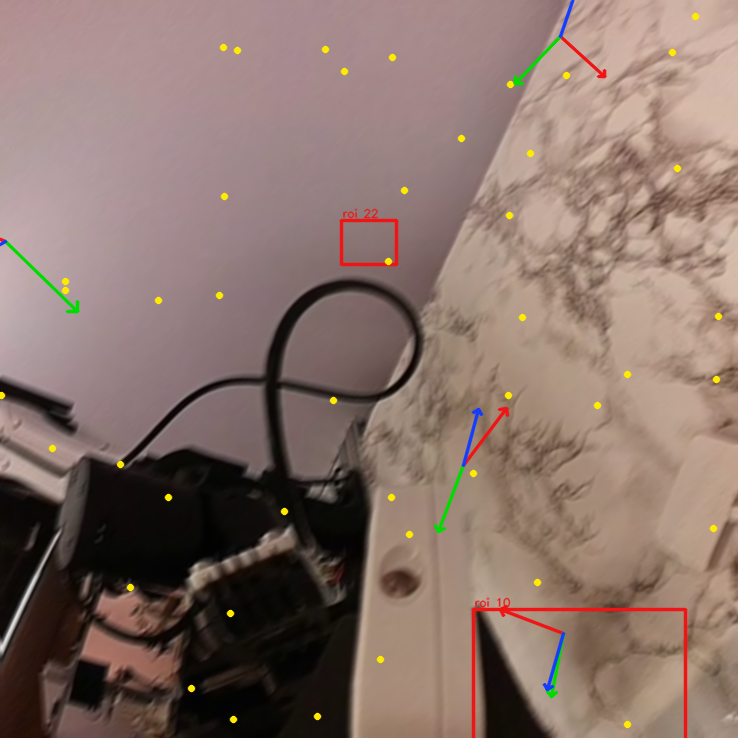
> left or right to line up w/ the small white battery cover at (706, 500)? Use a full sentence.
With respect to the fingers, the small white battery cover at (706, 500) is located on the right.
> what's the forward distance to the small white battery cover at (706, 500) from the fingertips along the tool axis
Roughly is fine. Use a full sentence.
Counting only the direction the gripper points, the small white battery cover at (706, 500) is ahead of the jaw tips by 8 cm.
